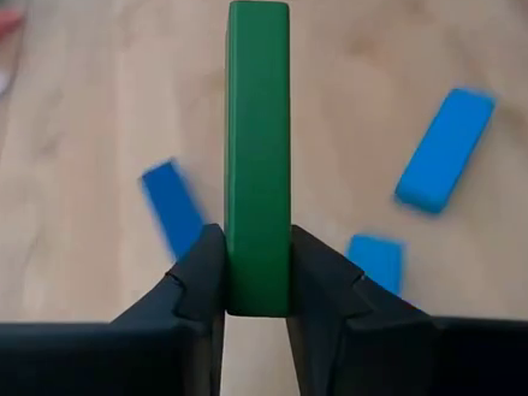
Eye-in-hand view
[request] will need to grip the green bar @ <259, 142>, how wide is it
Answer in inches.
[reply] around 0.6 inches
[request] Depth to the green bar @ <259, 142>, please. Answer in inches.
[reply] around 3.6 inches
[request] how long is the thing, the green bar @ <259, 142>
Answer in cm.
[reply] around 7.7 centimetres
